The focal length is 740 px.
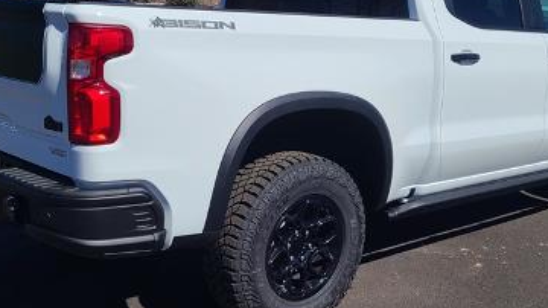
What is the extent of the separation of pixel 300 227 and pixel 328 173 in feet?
0.97

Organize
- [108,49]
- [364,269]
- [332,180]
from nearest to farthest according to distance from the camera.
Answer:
[108,49]
[332,180]
[364,269]

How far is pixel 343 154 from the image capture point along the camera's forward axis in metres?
3.97

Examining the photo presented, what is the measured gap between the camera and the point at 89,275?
431cm

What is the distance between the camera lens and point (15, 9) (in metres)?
3.15

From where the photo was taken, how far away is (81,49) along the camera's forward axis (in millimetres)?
2794

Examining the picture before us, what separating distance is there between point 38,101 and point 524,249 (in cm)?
331

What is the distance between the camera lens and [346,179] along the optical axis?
3626mm

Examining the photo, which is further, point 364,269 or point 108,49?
point 364,269

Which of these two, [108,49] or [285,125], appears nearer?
[108,49]

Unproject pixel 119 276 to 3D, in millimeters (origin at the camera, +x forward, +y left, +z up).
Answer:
(4314, 885, -702)

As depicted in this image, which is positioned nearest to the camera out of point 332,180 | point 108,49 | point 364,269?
point 108,49

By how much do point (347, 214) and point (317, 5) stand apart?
1509 mm

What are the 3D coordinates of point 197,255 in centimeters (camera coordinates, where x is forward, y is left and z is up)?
(472, 48, -64)

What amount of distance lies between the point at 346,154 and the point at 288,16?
954 mm

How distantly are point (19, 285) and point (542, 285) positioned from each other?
2.93 meters

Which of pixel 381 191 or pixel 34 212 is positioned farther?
pixel 381 191

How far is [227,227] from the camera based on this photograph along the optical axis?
324 centimetres

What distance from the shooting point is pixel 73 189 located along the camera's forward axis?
9.42 feet

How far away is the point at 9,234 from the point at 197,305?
1749 millimetres

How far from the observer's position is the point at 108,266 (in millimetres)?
4484

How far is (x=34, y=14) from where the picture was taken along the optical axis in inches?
119

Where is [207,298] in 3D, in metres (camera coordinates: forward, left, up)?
(4.00, 0.35, -0.77)
